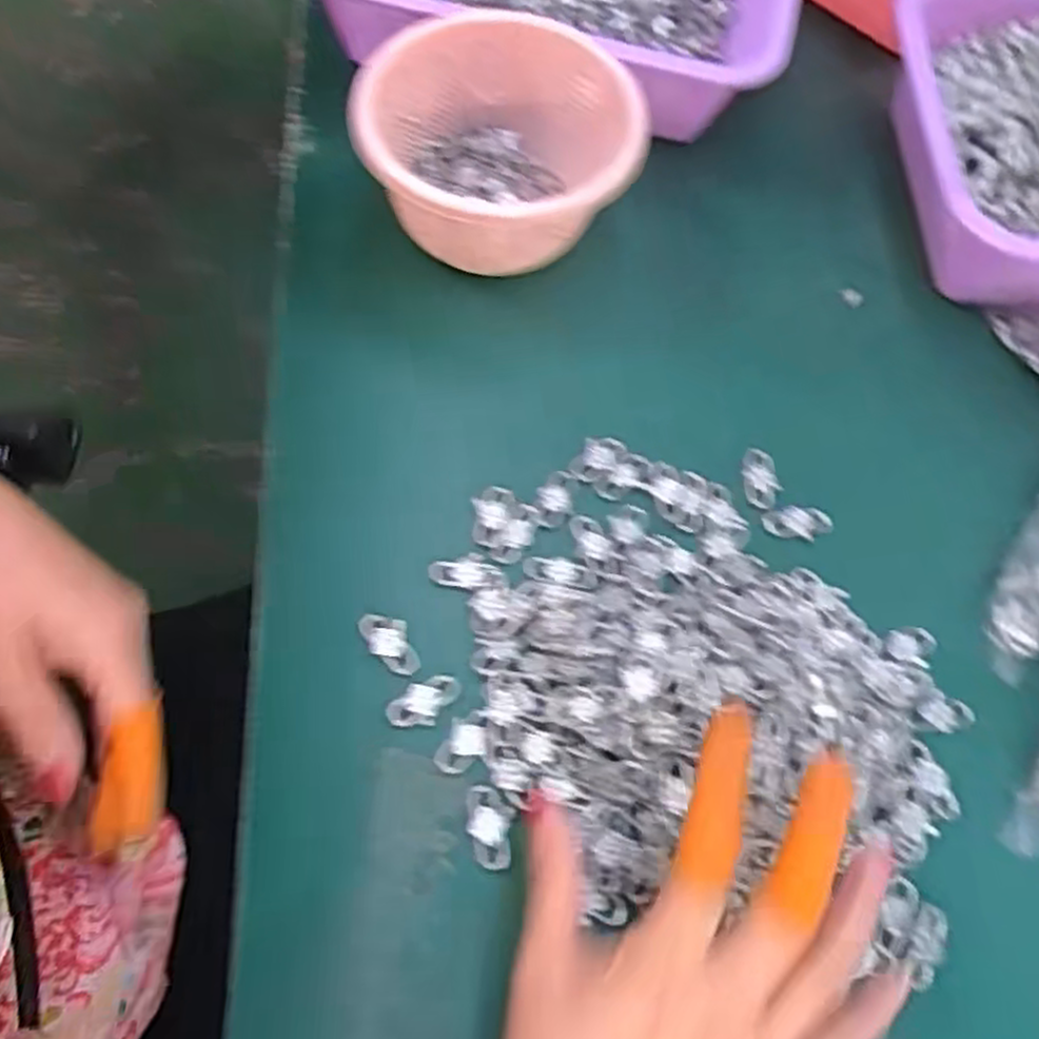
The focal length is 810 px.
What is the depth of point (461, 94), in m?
0.413
